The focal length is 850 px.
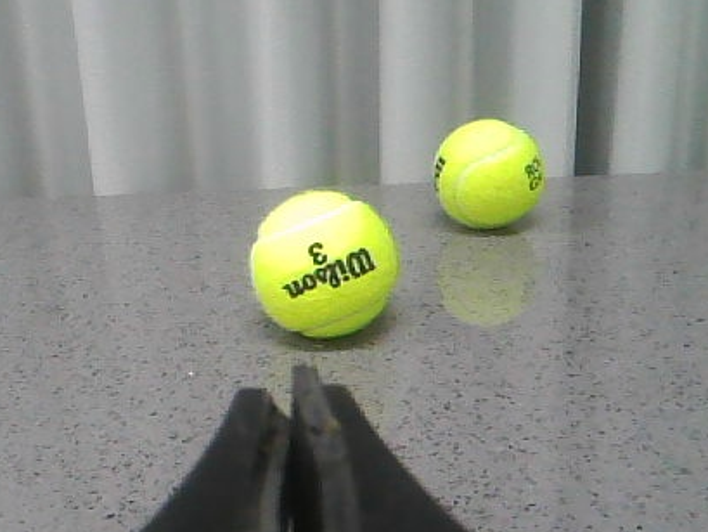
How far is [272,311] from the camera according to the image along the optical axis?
0.381 m

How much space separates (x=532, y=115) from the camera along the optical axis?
0.663 m

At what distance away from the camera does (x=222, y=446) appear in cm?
10.1

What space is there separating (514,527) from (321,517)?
189mm

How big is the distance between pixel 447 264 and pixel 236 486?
0.406m

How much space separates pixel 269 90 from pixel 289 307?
1.011 ft

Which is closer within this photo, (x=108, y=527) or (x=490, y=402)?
(x=108, y=527)

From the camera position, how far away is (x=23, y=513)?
27.6cm

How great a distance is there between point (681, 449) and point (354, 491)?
24.7cm

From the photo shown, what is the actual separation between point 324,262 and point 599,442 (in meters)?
0.129

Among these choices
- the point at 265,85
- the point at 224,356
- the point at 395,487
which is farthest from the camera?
the point at 265,85

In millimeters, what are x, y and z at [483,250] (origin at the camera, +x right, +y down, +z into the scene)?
(77, -9, 511)

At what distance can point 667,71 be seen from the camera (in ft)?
2.140

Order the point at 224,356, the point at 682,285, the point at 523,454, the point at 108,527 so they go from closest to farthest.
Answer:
the point at 108,527 → the point at 523,454 → the point at 224,356 → the point at 682,285

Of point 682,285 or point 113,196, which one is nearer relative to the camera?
point 682,285

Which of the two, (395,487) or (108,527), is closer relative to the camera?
(395,487)

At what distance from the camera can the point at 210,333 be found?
0.406 metres

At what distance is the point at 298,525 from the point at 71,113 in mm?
606

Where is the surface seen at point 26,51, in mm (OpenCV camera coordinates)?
(-256, -168, 647)

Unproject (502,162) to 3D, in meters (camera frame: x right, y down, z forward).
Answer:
(0.088, -0.062, 0.513)

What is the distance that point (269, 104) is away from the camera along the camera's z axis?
0.643 metres

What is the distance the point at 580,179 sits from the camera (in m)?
0.661

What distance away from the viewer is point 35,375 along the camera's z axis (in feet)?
1.219
